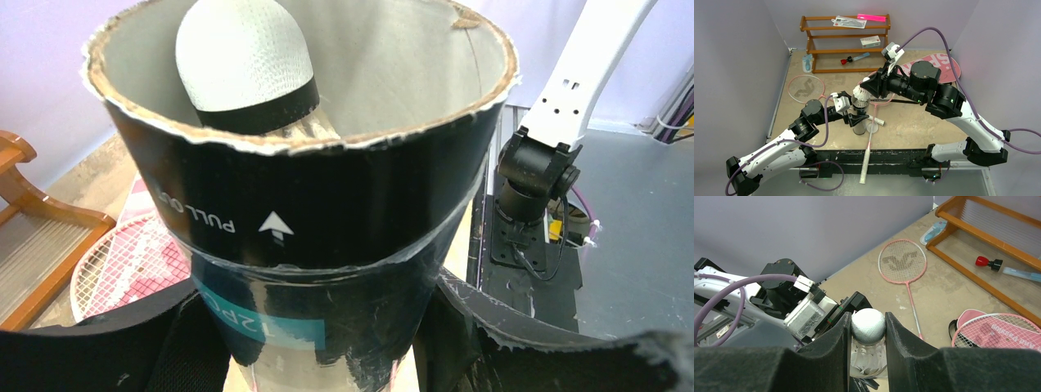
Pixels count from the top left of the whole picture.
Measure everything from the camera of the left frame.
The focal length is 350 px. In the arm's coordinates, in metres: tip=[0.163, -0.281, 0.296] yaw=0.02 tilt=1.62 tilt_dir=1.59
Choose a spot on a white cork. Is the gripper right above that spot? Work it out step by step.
White cork: at (241, 57)
Going straight down, the gripper lands at: (333, 258)
Offset right in the picture ~ -0.013 m
Offset up in the picture ~ -0.007 m (measured parallel to the ground, though from here the point appears above the landing spot)
Picture right, in the arm's axes = (cos(yaw), sin(yaw)) = (cos(0.02), sin(0.02)) = (1.000, 0.020)
Picture up, in the arm's axes = (-sin(yaw), cos(yaw)) = (-0.020, 1.000)
Move = offset right * picture right + offset up * picture up = -0.013 * (1.000, 0.020) + (-0.007) * (-0.020, 1.000) = (-0.013, -0.007) m
New position = tip + move = (0.163, -0.281) + (-0.013, -0.007) = (0.150, -0.288) m
Length of the move = sqrt((-0.013)**2 + (-0.007)**2) = 0.015 m
Lined up (within 0.02 m)? 0.015 < 0.02, so yes
